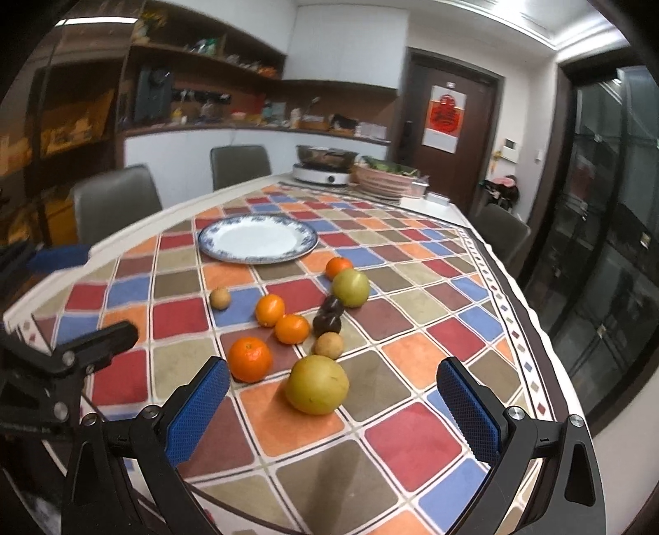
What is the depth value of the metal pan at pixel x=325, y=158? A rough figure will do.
The distance from the camera to the metal pan at pixel x=325, y=158 is 88 centimetres.

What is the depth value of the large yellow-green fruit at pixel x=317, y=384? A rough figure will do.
The distance from the camera to the large yellow-green fruit at pixel x=317, y=384 is 17 centimetres.

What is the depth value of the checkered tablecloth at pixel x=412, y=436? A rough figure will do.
The distance from the camera to the checkered tablecloth at pixel x=412, y=436 is 18 centimetres.

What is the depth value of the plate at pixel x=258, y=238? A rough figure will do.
The distance from the camera to the plate at pixel x=258, y=238 is 45 centimetres.

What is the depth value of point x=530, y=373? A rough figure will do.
The distance from the camera to point x=530, y=373 is 25 centimetres.

